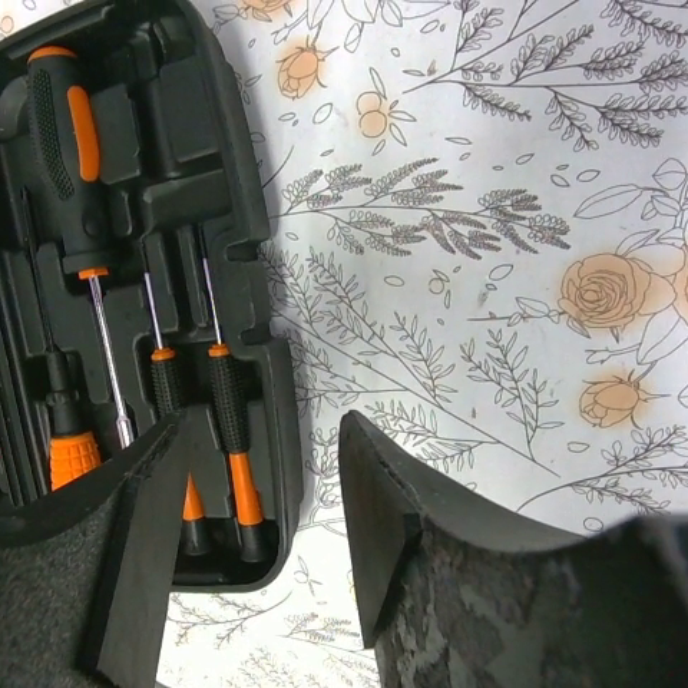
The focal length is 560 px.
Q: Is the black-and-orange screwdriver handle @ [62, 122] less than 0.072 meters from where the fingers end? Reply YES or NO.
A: NO
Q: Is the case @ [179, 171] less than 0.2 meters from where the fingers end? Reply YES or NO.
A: YES
